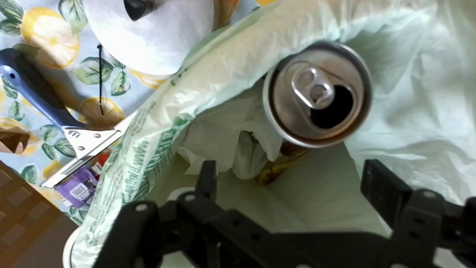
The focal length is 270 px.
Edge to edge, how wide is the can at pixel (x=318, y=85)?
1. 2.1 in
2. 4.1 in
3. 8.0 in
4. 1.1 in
1
